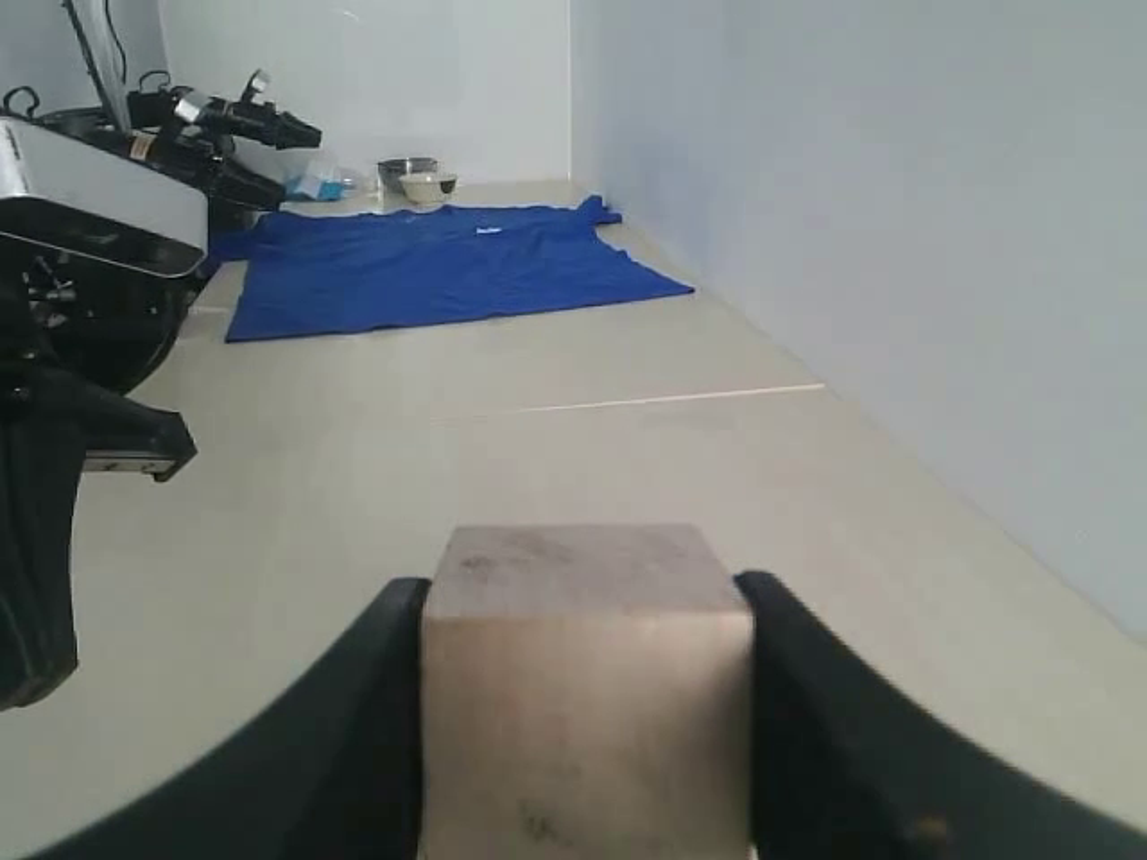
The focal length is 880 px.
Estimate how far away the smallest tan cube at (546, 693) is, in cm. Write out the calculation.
Real size ≈ 3.7 cm
Edges: (423, 693), (748, 693)
Size in the image = 748 - 423 = 325 px
Distance = focal length * real size / size in the image = 880 * 3.7 / 325 = 10.0 cm
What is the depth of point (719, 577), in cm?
11.1
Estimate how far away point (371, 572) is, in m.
0.576
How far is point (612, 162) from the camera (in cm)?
144.7
